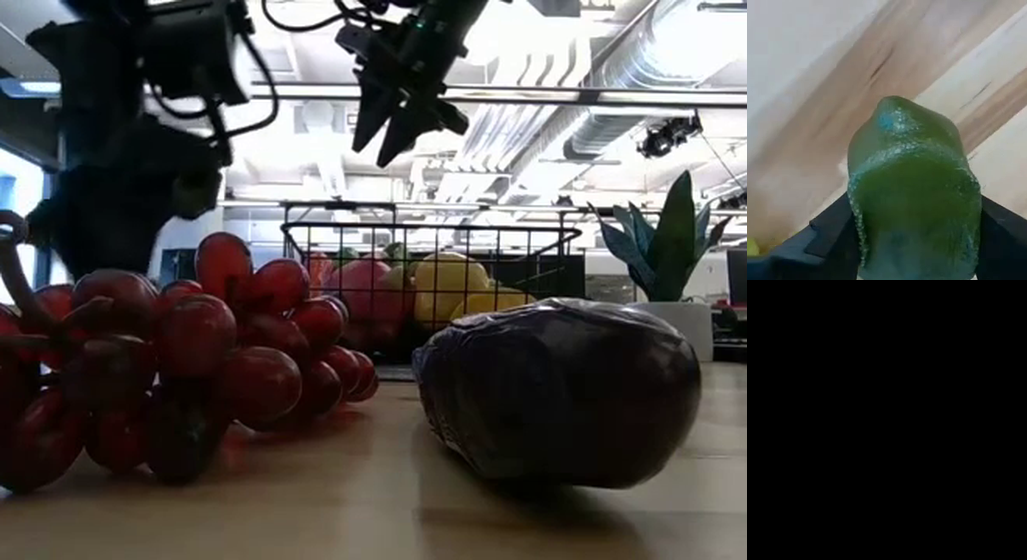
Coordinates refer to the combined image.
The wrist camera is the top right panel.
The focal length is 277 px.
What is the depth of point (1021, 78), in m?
0.143
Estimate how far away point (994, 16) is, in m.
0.131
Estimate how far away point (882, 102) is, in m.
0.108
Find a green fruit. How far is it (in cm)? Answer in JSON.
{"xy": [912, 204], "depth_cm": 8.3}
